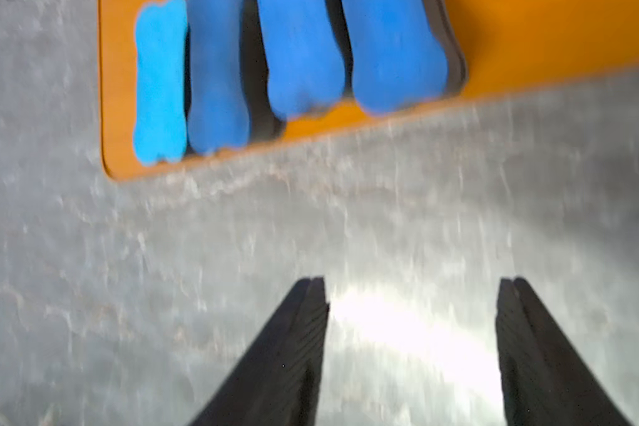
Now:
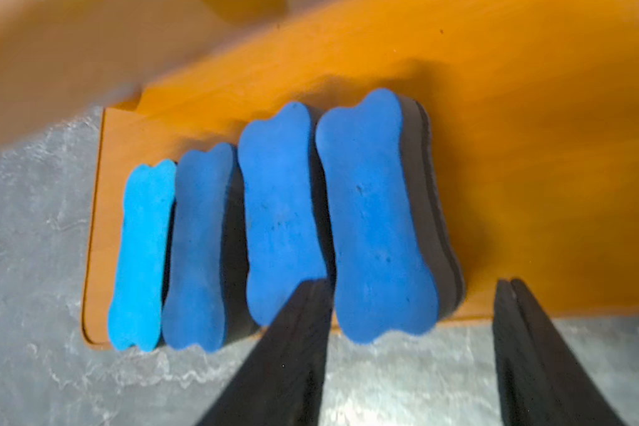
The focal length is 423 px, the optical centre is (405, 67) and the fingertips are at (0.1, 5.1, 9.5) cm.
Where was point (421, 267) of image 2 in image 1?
[433, 44]
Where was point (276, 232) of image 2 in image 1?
[293, 37]
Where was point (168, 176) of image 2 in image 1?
[179, 8]
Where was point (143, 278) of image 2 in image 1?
[164, 100]
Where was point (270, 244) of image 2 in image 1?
[288, 48]
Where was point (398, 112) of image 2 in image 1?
out of view
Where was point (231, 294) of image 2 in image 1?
[252, 98]
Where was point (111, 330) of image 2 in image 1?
[137, 151]
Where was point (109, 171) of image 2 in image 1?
[113, 26]
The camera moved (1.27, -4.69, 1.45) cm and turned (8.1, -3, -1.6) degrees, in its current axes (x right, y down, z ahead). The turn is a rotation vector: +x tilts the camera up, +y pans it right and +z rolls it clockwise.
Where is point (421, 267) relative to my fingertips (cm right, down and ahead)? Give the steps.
Same point in image 1: (433, 44)
Lens distortion: small, but non-square pixels can throw off triangulation
Estimated depth: about 11.6 cm
Right of the camera: about 0.4 cm
Down from the camera: about 5.1 cm
Offset = (right, down, depth) - fingertips = (0.4, 5.1, 11.6) - (0.1, 5.1, 9.5) = (0.3, 0.0, 2.1) cm
Between the fingers? no
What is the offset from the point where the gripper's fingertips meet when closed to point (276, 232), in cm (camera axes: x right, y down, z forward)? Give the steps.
Same point in image 1: (293, 37)
Lens distortion: small, but non-square pixels can throw off triangulation
Estimated depth: about 14.5 cm
Right of the camera: about -4.4 cm
Down from the camera: about 5.3 cm
Offset = (right, down, depth) - fingertips = (-4.4, 5.3, 14.5) - (0.1, 5.1, 9.5) = (-4.5, 0.2, 5.0) cm
Between the fingers? no
